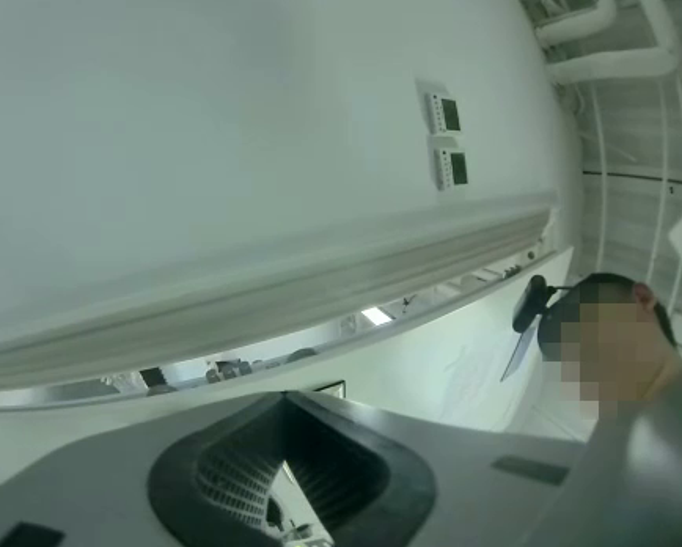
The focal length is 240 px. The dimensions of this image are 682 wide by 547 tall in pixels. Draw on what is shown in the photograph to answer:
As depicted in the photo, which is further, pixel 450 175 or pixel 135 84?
pixel 450 175

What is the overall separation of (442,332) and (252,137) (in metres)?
0.469

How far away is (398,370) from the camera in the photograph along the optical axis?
42.1cm

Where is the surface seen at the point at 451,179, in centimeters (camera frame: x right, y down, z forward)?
(24.1, -19.5, 48.7)

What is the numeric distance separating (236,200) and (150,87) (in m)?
0.223

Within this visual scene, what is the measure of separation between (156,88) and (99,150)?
125 mm

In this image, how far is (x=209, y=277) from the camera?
0.323 m

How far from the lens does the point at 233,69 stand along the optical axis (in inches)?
10.41

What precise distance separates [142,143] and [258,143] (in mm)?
174

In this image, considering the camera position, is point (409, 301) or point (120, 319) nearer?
point (120, 319)

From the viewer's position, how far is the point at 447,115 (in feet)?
1.467

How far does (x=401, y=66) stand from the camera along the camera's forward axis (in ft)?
1.252

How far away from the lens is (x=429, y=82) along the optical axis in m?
0.416

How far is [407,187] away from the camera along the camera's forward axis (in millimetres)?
445

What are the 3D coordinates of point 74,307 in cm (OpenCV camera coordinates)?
(-42.4, 5.8, 23.0)

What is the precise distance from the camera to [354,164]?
0.387 m

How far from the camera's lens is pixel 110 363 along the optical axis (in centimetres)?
24.1

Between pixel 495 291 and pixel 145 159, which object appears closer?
pixel 145 159

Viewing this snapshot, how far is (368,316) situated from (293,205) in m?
0.217

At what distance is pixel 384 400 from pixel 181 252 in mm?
445

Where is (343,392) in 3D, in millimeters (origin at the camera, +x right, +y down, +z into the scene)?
(10, 196, 375)
